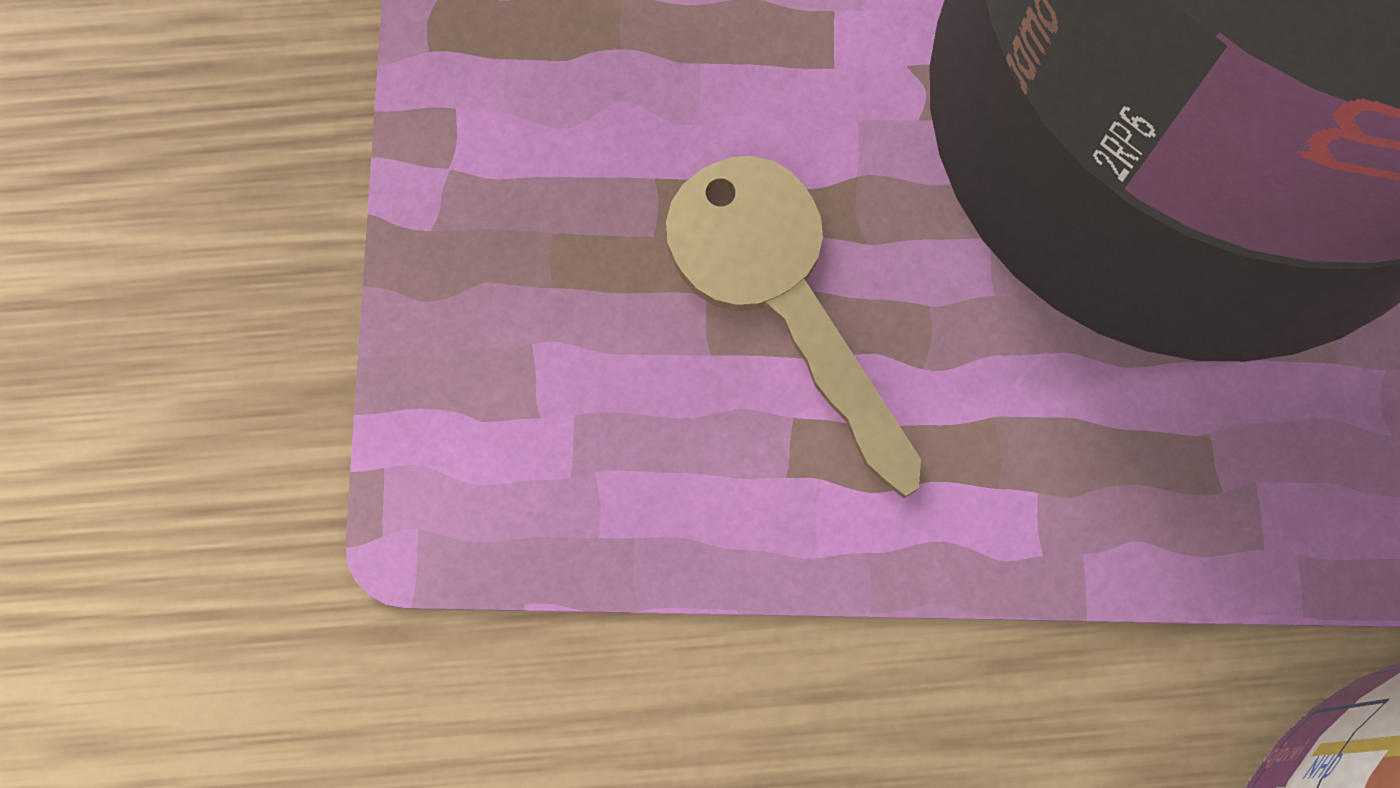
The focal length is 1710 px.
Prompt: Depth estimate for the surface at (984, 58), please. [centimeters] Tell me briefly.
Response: About 19.9 cm from the camera.

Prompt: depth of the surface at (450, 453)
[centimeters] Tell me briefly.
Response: Depth: 22.0 cm.

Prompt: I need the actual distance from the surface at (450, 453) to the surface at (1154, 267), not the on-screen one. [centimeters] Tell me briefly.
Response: About 9.1 cm, straight-line.

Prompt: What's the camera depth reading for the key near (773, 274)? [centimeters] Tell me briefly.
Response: 22.4 cm from the camera.

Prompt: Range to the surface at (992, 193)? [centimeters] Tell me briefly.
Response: 21.6 cm.

